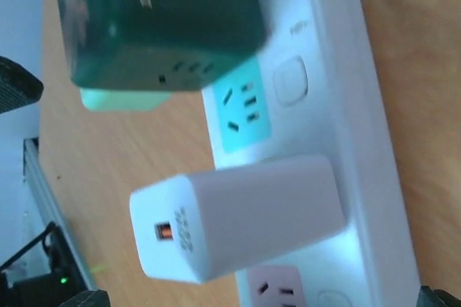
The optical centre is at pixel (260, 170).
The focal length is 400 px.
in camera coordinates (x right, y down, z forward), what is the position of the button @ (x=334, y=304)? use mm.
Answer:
(26, 46, 137)
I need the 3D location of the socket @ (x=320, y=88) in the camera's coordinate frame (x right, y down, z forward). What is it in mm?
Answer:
(20, -27, 132)
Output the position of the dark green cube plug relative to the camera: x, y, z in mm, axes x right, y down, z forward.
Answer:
(-31, -51, 122)
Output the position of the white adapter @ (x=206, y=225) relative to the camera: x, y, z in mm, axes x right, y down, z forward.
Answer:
(-14, 14, 102)
